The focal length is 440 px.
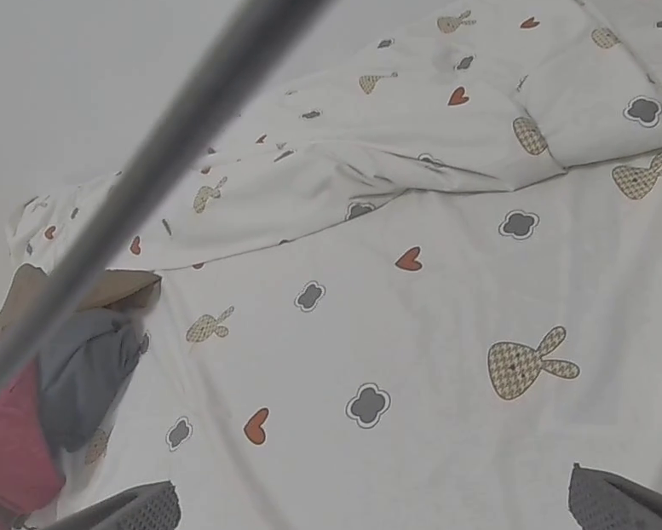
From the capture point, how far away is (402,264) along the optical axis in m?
0.541

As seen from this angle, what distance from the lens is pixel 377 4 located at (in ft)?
3.044

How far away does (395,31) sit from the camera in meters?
0.916

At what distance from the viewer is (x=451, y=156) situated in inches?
21.62

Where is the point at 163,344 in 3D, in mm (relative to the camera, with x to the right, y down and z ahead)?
(-272, 127, 691)

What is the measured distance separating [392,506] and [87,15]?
125.8 centimetres

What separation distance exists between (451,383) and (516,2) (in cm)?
76.1

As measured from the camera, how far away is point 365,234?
61.6cm

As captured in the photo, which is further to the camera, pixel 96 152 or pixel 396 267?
pixel 96 152

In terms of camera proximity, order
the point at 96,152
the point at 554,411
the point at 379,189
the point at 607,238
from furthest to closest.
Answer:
the point at 96,152 > the point at 379,189 > the point at 607,238 > the point at 554,411

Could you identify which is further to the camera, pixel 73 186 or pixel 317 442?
pixel 73 186

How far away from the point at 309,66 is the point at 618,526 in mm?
1106

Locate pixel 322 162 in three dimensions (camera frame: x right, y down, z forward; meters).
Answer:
(-0.014, -0.152, 0.649)

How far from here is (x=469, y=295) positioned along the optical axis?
0.459 m

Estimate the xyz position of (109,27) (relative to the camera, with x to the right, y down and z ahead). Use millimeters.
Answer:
(-581, -604, 1003)

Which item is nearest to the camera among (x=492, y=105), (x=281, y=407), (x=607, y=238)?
(x=607, y=238)

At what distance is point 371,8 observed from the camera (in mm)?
935

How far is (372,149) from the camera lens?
2.015 ft

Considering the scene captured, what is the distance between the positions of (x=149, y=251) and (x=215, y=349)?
41.6cm

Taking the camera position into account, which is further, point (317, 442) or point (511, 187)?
point (511, 187)

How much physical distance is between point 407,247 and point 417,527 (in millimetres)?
331

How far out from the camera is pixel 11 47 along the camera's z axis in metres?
1.030

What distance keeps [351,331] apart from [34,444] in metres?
0.474
